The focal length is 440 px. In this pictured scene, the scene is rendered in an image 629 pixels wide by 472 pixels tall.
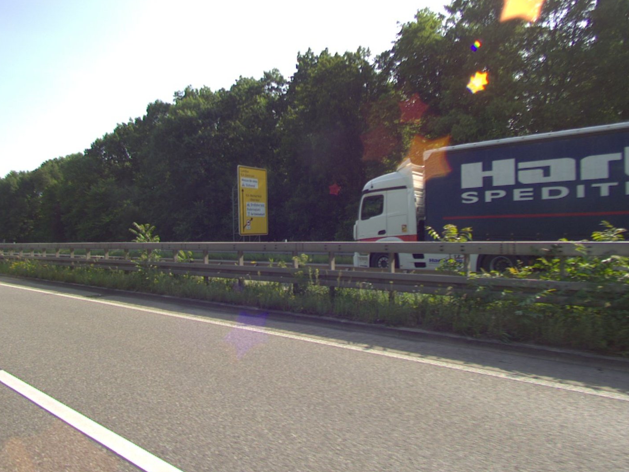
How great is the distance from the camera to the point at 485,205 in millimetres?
13187

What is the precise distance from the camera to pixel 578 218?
11.9 meters

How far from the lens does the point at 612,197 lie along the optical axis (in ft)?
37.5

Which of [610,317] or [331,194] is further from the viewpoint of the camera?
[331,194]

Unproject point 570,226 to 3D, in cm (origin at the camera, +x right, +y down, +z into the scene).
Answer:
(658, -24, 1196)

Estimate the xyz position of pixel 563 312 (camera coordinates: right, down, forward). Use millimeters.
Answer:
(3341, 997, 6264)

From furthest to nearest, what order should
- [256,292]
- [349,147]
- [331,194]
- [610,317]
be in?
[349,147] > [331,194] > [256,292] > [610,317]

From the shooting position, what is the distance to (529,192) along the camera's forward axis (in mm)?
12579

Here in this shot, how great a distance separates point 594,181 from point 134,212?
7424 centimetres

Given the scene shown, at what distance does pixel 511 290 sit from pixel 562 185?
7.41m

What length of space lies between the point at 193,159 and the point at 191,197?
5.41 m

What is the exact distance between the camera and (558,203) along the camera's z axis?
1212cm

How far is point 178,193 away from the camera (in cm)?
6409

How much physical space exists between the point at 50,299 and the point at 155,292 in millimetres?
2763

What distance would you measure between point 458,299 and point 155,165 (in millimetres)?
63037

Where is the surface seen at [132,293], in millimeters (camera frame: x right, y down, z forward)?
(-4692, 1449, 11084)

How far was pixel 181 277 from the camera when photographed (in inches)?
432

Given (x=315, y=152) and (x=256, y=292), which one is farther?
(x=315, y=152)

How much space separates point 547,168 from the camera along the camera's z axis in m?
12.3

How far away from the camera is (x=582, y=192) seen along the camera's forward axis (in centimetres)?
1178

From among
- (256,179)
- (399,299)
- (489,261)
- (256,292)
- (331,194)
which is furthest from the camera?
(331,194)

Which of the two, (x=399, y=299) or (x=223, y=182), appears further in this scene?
(x=223, y=182)

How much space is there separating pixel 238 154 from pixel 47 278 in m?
55.8
